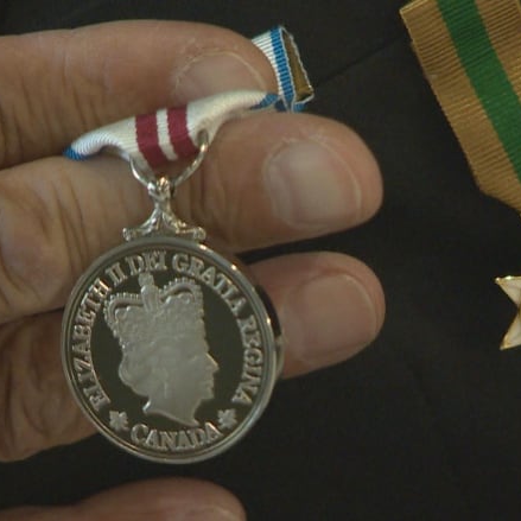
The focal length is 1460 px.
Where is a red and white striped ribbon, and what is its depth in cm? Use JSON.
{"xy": [197, 115], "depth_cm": 22.9}
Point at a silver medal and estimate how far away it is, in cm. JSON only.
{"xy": [169, 341], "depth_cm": 23.4}
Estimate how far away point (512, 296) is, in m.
0.270
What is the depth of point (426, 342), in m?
0.283
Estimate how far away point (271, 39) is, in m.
0.269
